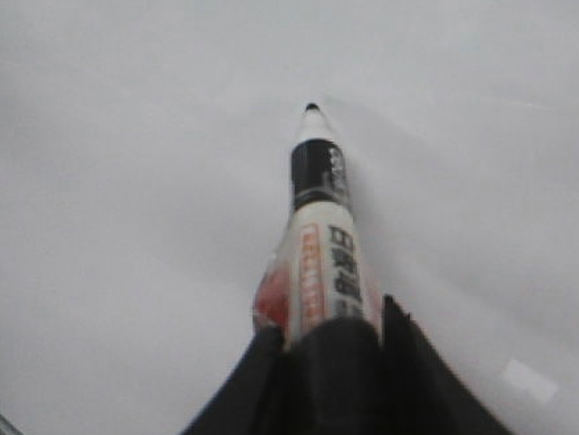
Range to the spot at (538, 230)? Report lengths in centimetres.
Close to 17.7 centimetres.
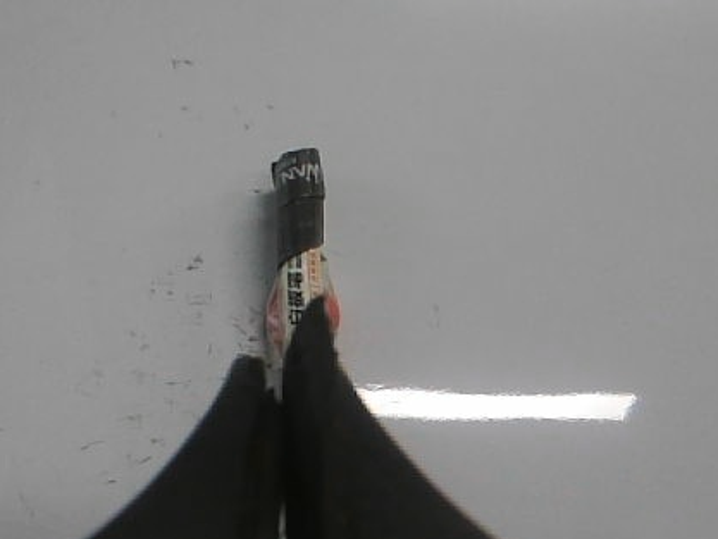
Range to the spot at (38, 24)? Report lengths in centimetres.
Close to 36.5 centimetres.
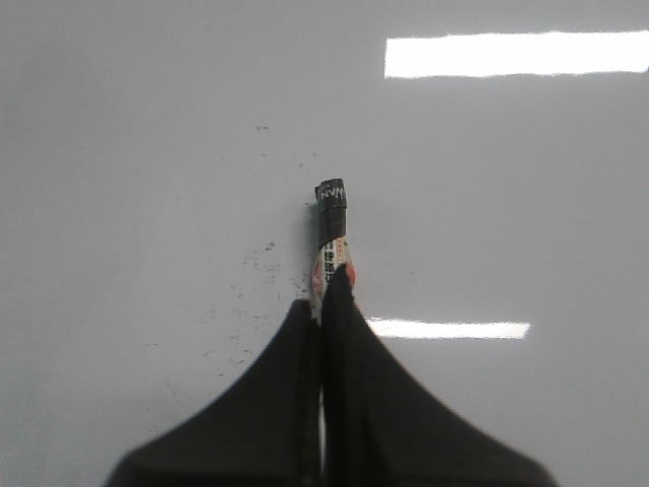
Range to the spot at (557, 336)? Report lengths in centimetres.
Close to 33.8 centimetres.
